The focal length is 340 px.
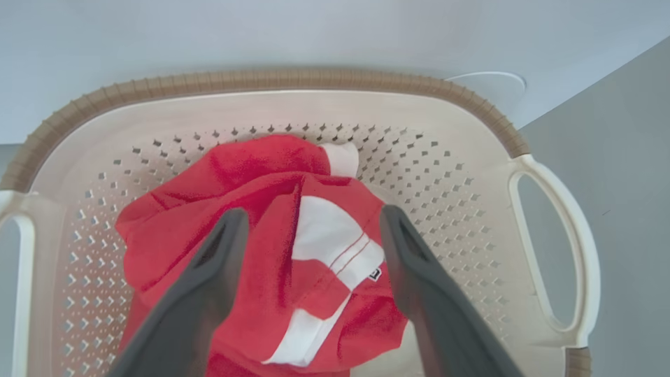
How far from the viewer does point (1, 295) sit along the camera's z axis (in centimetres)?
26.6

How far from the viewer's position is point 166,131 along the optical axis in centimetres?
22.4

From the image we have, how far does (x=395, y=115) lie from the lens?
255 mm

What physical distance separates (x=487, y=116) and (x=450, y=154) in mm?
47

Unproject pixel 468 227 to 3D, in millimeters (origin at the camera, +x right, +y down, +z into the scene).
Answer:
(113, 33, 291)

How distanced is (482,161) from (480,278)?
9.4cm

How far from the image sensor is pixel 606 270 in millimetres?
426

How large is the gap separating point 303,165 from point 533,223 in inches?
12.36

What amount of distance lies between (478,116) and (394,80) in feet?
0.227

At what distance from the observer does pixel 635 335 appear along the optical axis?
42.2 centimetres

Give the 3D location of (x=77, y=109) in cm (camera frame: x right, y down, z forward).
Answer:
(-14.0, -4.3, 17.5)

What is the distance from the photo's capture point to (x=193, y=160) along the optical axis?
248mm

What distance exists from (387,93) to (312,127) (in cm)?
6.4

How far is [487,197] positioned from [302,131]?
0.515ft

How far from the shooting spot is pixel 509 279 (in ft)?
0.837

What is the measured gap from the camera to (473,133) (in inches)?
10.12

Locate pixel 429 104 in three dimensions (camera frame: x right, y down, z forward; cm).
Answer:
(6.8, -6.1, 24.4)

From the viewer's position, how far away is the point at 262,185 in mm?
222
